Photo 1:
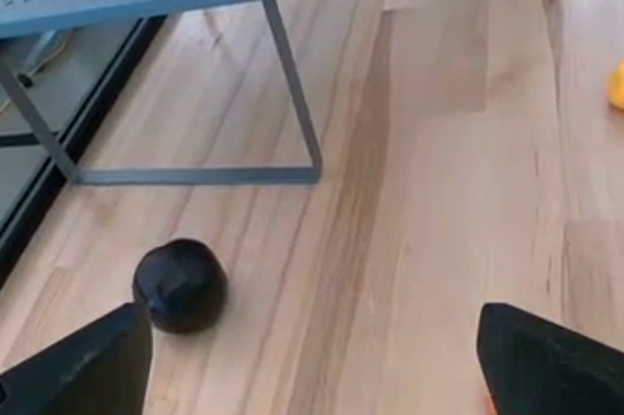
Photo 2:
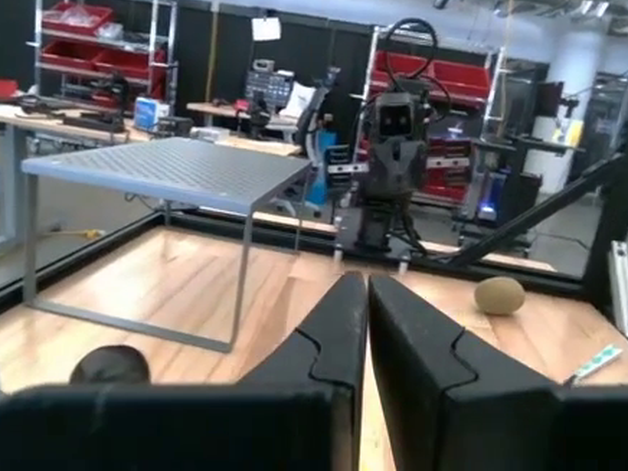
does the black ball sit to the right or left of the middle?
left
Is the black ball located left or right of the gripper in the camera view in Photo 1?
left
